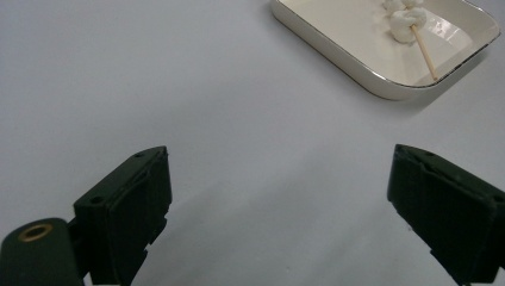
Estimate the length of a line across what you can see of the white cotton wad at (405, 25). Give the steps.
Actual size ≈ 2.8 cm
Endpoints: (391, 25), (424, 25)
Size in pixels = 424 - 391 = 33 px
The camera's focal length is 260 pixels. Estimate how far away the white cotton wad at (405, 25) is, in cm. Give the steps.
Distance from the camera = focal length × actual size / size in pixels = 260 × 2.8 / 33 = 22.1 cm
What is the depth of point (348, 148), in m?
0.148
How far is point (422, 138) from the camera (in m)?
0.157
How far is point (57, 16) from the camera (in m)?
0.187
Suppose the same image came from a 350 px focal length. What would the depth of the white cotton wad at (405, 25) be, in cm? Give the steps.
Distance from the camera = focal length × actual size / size in pixels = 350 × 2.8 / 33 = 29.7 cm
